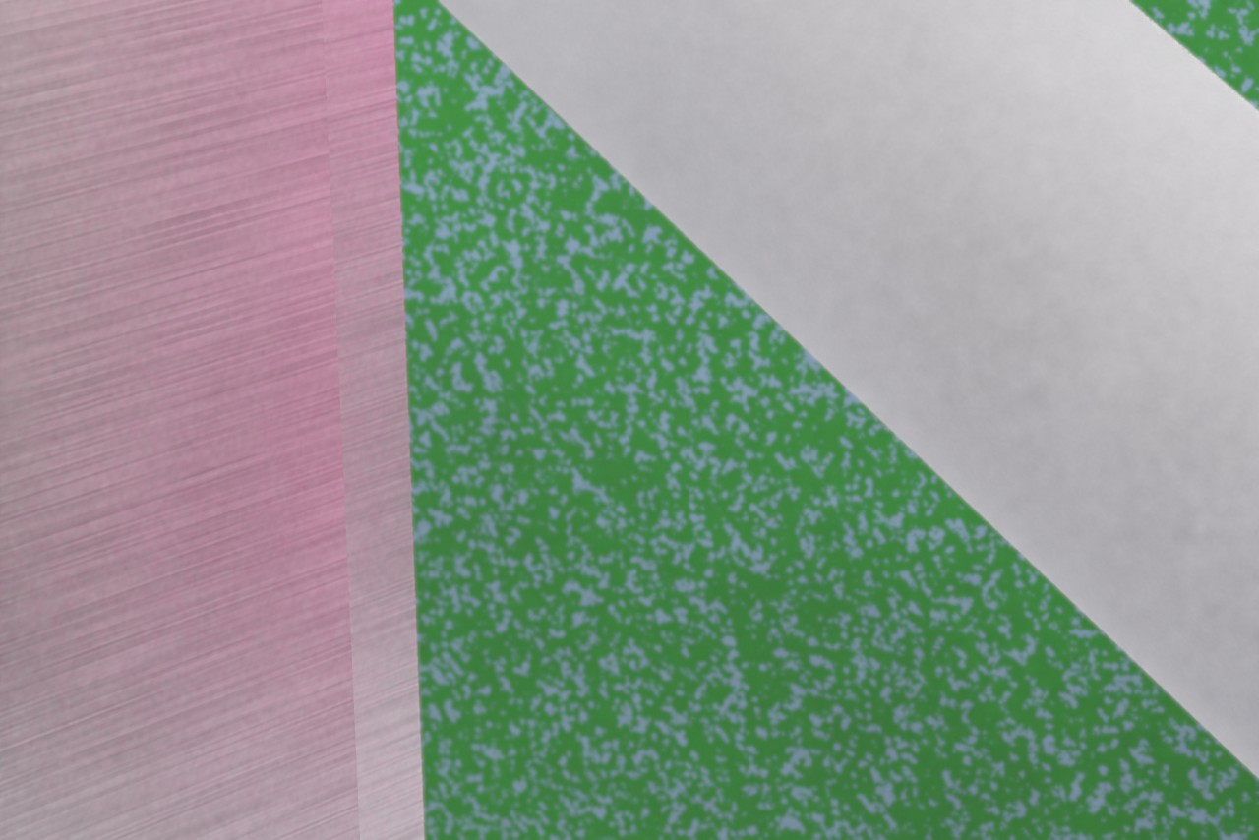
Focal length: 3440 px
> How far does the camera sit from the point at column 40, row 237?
32.0 cm
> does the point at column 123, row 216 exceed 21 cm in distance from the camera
yes
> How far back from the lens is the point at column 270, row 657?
35.4 cm
